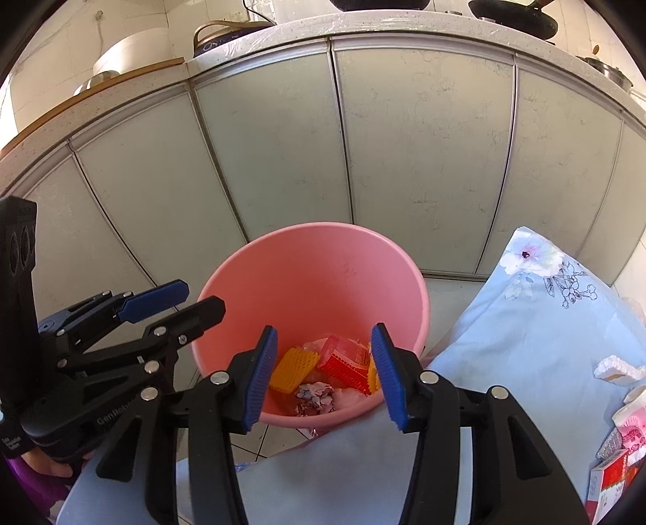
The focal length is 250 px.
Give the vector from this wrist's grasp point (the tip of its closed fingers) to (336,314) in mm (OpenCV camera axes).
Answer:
(18, 37, 247)

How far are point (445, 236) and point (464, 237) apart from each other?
0.192 feet

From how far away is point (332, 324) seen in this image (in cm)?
38.5

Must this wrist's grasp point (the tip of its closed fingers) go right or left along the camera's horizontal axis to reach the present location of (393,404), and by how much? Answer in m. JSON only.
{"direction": "right", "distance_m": 0.024}

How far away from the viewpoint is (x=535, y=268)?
0.646 ft

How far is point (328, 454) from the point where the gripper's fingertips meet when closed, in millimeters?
87

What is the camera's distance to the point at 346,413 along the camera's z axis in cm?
14.4

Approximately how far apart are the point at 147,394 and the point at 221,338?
0.196 metres

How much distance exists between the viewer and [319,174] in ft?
2.002

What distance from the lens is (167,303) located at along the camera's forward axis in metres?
0.158

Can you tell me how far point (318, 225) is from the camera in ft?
0.967

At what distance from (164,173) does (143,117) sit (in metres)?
0.156

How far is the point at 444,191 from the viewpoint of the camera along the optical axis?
0.549 meters

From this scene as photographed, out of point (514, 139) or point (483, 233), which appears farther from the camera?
point (483, 233)

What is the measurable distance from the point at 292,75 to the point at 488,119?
43.9 cm

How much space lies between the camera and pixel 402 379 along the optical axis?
78mm

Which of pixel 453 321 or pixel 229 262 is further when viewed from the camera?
pixel 453 321

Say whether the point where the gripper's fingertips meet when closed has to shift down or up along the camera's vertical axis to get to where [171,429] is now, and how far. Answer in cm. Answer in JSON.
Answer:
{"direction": "down", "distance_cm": 1.9}

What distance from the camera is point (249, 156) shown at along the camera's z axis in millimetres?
609

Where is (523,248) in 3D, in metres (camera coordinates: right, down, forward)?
(0.236, -0.021, 0.223)

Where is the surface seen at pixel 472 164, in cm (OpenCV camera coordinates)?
(34.8, -23.7, 47.3)

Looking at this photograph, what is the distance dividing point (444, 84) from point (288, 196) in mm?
506

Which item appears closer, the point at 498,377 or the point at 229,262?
the point at 498,377

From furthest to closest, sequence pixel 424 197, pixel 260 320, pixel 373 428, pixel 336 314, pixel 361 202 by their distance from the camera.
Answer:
pixel 361 202 > pixel 424 197 > pixel 336 314 > pixel 260 320 > pixel 373 428

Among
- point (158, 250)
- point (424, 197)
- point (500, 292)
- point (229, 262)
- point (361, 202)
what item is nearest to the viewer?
point (500, 292)

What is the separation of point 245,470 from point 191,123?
2.352ft

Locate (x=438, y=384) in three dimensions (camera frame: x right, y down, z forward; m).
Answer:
(0.040, 0.041, 0.073)
